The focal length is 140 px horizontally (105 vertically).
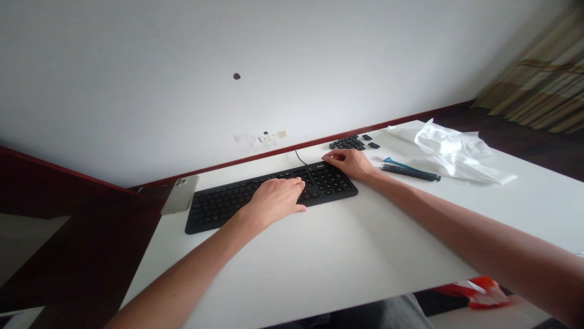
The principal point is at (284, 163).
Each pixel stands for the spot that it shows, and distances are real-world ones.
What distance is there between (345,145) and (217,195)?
1.436 ft

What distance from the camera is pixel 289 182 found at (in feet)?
0.909

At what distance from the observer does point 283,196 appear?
0.250 meters

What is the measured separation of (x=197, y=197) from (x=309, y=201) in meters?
0.314

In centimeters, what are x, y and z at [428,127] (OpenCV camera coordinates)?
(42.1, -13.9, 41.3)

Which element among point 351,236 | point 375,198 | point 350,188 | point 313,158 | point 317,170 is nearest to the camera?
point 351,236

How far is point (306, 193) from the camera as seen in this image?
34.0cm

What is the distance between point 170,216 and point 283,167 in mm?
364

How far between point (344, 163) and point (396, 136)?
0.255 metres

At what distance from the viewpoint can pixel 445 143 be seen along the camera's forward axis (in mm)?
371

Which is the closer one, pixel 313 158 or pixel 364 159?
pixel 364 159

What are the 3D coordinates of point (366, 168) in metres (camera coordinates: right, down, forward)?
(0.186, 0.014, 0.318)

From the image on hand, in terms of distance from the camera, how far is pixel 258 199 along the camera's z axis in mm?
237

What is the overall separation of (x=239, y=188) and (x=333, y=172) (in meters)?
0.264

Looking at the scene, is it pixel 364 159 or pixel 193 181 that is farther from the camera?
pixel 193 181

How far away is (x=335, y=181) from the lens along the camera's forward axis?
0.359m

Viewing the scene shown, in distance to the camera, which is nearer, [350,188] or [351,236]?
[351,236]

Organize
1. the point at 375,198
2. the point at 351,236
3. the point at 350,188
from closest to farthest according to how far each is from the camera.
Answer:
the point at 351,236 → the point at 375,198 → the point at 350,188

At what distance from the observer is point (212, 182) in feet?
1.461

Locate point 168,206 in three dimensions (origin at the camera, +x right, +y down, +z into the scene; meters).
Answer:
(-0.340, 0.167, 0.415)

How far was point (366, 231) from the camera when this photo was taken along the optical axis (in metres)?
0.268

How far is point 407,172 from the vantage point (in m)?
0.333

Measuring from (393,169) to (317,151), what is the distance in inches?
8.43
